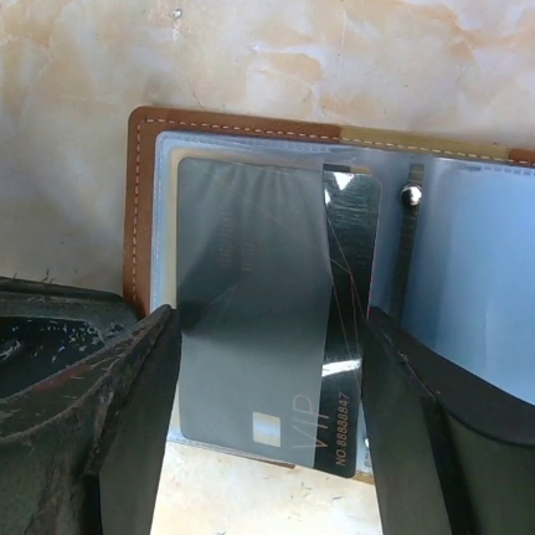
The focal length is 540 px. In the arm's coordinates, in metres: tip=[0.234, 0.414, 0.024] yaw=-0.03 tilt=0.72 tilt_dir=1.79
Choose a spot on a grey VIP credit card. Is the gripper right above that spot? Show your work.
Grey VIP credit card: at (269, 292)
Where the gripper would land: (269, 314)
Error right in the picture ≈ 0.002 m
Error up in the picture ≈ 0.008 m
Picture right, in the arm's axes = (cos(yaw), sin(yaw)) = (cos(-0.03), sin(-0.03)) = (1.000, -0.030)
Picture up, in the arm's axes = (-sin(yaw), cos(yaw)) = (0.030, 1.000)
Move = error right × picture right + error up × picture up = 0.002 × (1.000, -0.030) + 0.008 × (0.030, 1.000) = (0.002, 0.008) m
Target = tip + move = (0.234, 0.414) + (0.002, 0.008) = (0.236, 0.422) m
Distance to move = √(0.002² + 0.008²) = 0.008 m
Lined up (within 0.02 m)? 0.008 < 0.02, so yes
